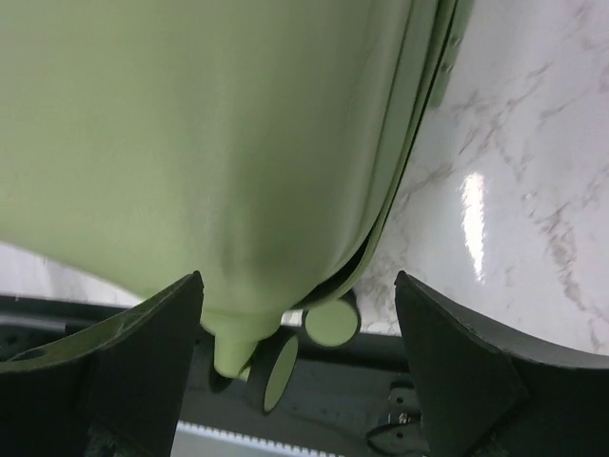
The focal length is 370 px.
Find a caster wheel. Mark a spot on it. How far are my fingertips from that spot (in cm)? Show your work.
Where the fingertips would meet: pixel (297, 281), depth: about 14.9 cm
Caster wheel: pixel (273, 359), depth: about 21.7 cm
Ahead = object depth - fingertip depth = 21.7 - 14.9 = 6.8 cm
Right of the fingertips: about -1.5 cm
Down from the fingertips: about 5.5 cm
Total distance = sqrt(ahead^2 + right^2 + down^2) = sqrt(6.8^2 + (-1.5)^2 + 5.5^2) = 8.9 cm
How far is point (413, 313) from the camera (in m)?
0.12
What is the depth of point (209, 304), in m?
0.19
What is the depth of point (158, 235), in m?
0.18
